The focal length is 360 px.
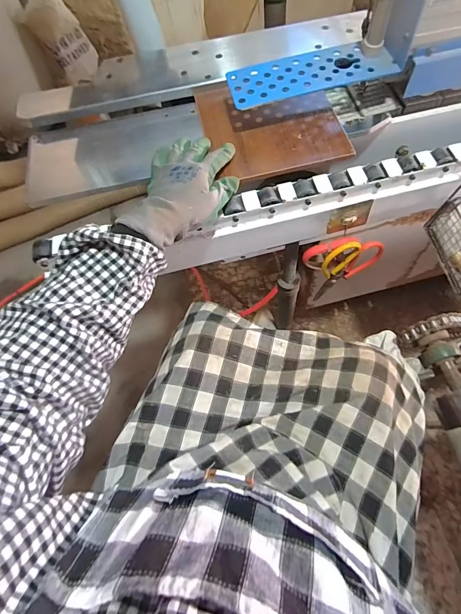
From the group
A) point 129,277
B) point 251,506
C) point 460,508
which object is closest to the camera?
point 251,506

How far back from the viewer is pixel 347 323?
1.324 meters

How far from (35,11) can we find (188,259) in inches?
59.03

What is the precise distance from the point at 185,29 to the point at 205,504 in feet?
7.677

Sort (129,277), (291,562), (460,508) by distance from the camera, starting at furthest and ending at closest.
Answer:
(460,508) → (129,277) → (291,562)

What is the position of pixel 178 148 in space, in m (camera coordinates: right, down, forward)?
(-0.067, -0.209, 0.453)

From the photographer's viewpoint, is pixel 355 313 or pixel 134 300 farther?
pixel 355 313

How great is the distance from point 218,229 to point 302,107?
8.96 inches

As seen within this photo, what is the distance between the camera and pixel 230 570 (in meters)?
0.233

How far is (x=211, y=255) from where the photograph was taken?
52.4 cm

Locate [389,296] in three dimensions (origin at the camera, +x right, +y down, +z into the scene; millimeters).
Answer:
(613, -45, 1334)

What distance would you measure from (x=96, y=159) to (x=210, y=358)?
554mm

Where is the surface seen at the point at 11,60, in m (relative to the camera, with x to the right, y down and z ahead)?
(-0.832, -0.945, 1.338)

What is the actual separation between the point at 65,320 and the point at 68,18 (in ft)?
5.292

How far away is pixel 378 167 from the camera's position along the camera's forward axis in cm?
45.4

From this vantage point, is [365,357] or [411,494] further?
[365,357]

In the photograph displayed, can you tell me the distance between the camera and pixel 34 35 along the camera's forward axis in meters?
1.439

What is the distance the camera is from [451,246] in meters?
0.540

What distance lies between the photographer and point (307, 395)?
553 millimetres

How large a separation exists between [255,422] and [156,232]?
0.318 m

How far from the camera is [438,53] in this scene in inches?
16.13

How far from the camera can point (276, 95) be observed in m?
0.444
